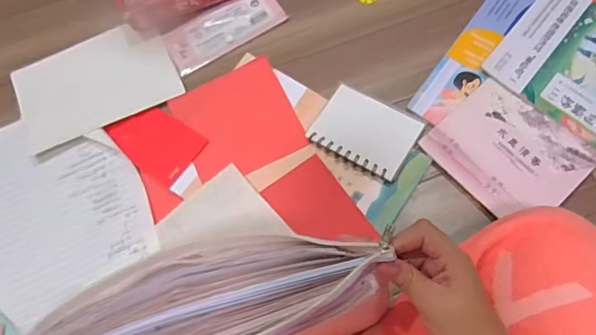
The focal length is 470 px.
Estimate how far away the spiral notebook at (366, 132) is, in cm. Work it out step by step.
Edges: (322, 108), (409, 153)
Real size ≈ 12.4 cm
Size in the image = √((409 - 322)² + (153 - 108)²) = 98 px
Distance = focal length · real size / size in the image = 470 · 12.4 / 98 = 59.5 cm
